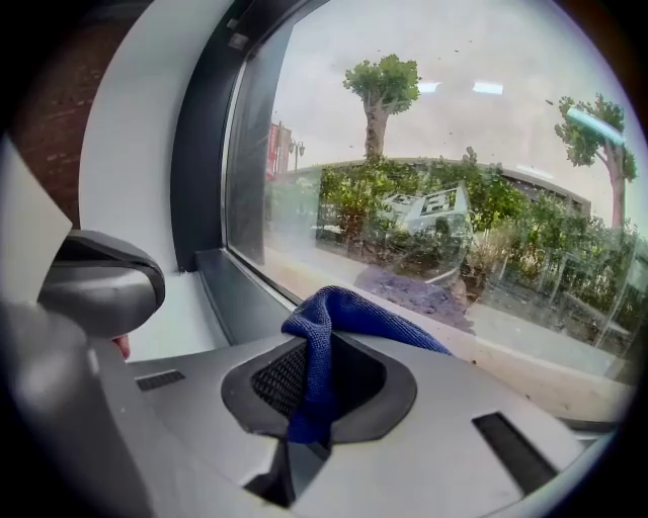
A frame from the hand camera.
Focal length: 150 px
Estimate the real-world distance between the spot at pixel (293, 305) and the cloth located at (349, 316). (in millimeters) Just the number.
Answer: 125
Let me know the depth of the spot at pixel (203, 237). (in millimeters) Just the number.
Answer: 318
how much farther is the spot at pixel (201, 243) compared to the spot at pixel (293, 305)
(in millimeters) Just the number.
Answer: 128
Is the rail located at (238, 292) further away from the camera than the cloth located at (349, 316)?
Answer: Yep
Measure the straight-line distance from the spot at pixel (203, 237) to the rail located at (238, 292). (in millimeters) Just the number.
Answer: 234
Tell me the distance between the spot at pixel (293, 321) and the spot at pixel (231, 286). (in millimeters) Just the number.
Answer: 187
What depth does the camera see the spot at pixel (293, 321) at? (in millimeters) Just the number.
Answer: 76
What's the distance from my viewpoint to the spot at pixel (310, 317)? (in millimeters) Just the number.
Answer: 80
